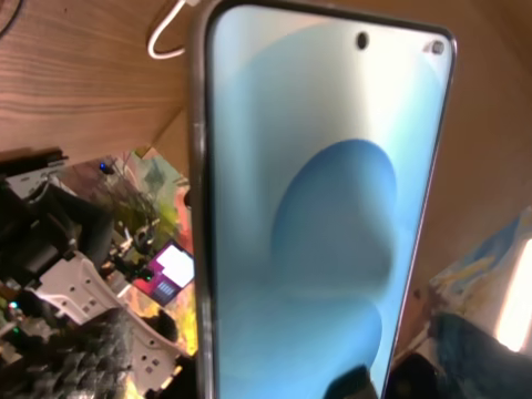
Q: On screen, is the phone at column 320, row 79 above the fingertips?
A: Yes
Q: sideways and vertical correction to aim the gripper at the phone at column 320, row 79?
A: Right 0.8 cm / up 6.2 cm
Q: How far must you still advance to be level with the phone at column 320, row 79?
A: 0.7 cm
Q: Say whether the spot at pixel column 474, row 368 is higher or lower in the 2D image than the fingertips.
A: Lower
